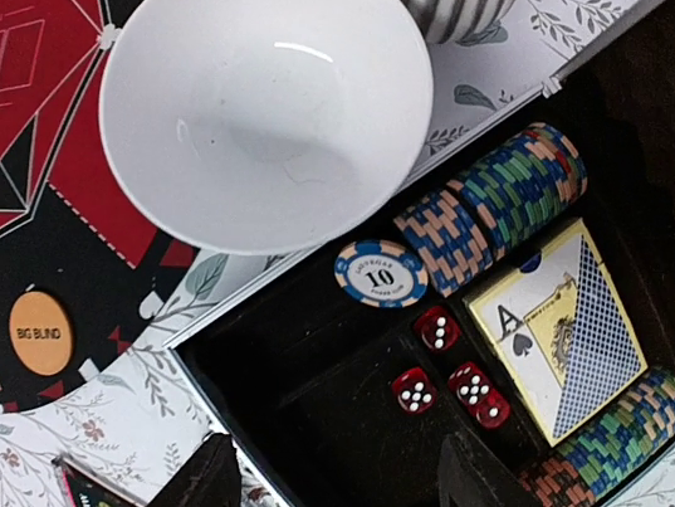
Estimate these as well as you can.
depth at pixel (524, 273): 16.8 centimetres.
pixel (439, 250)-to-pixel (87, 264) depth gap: 4.6 centimetres.
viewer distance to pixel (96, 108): 19.8 centimetres.
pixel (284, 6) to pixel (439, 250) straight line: 11.2 centimetres.
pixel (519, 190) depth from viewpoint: 15.3 centimetres.
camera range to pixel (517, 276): 16.8 centimetres.
